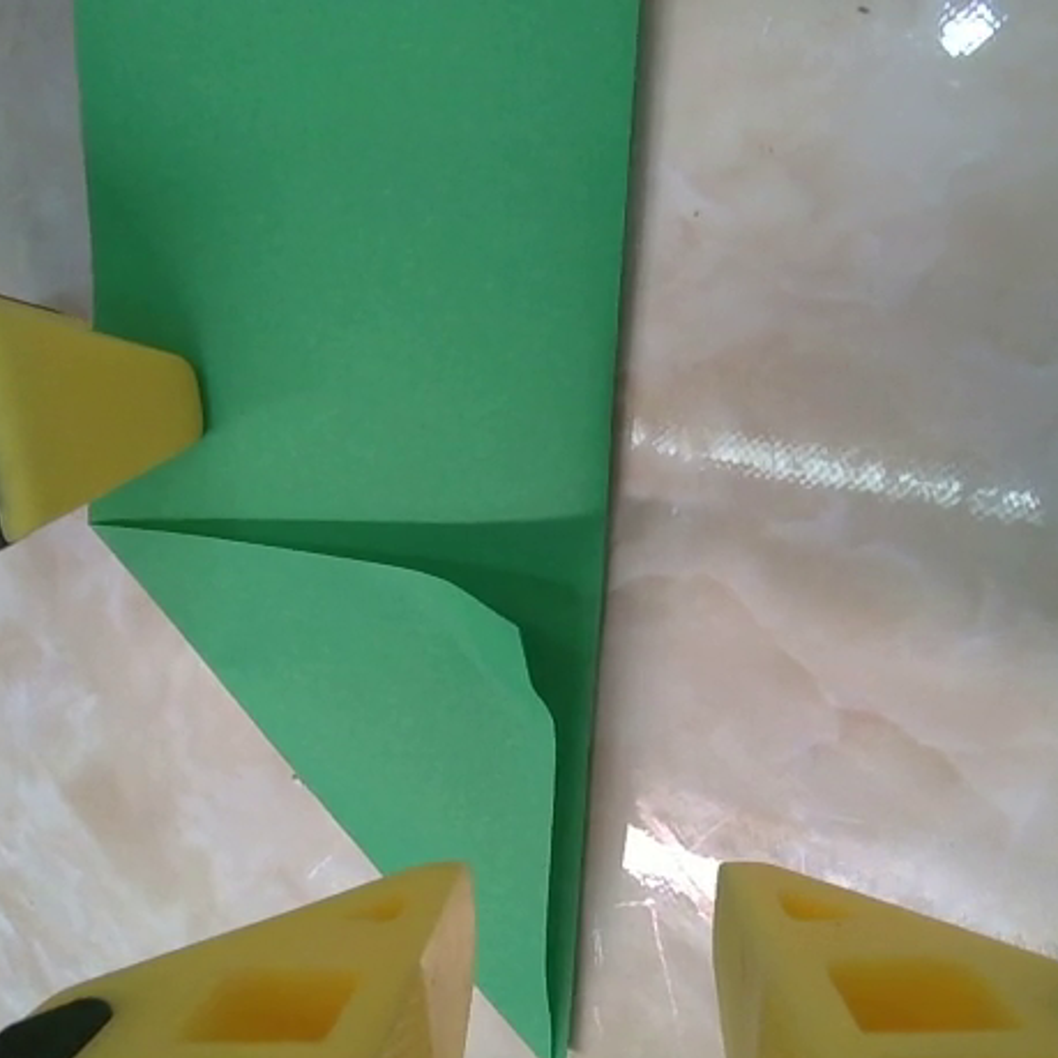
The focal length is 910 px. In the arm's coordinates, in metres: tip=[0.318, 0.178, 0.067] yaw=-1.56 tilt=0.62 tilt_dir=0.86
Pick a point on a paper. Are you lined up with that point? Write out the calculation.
Paper: pixel (363, 277)
Spot straight below the gripper: (769, 764)
Gap right in the picture ≈ -0.070 m
Gap up in the picture ≈ 0.083 m
Picture right, in the arm's axes = (cos(yaw), sin(yaw)) = (cos(-1.56), sin(-1.56)) = (0.011, -1.000)
Picture up, in the arm's axes = (-sin(yaw), cos(yaw)) = (1.000, 0.011)
Move = gap right * picture right + gap up * picture up = -0.070 * (0.011, -1.000) + 0.083 * (1.000, 0.011) = (0.082, 0.071) m
Goal = tip + move = (0.318, 0.178) + (0.082, 0.071) = (0.400, 0.249) m
Length of the move = sqrt(0.082^2 + 0.071^2) = 0.108 m
Lined up (within 0.02 m)? 0.108 >= 0.02, so no
